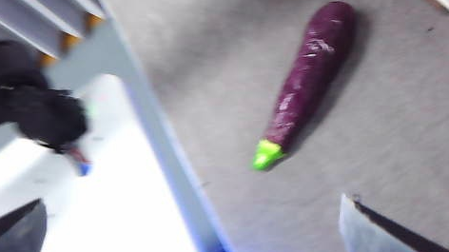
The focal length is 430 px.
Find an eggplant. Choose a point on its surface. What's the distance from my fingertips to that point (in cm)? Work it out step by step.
Where the fingertips would meet: pixel (199, 209), depth ≈ 13.4 cm
Eggplant: pixel (306, 82), depth ≈ 37.9 cm
Forward = object depth − fingertip depth = 37.9 − 13.4 = 24.5 cm
Right of the fingertips ≈ 9.5 cm
Down from the fingertips ≈ -6.5 cm
Distance = √(forward² + right² + down²) = √(24.5² + 9.5² + (-6.5)²) = 27.1 cm
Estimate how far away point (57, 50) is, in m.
1.795
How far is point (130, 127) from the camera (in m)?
0.498
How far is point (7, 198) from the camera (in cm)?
55.2
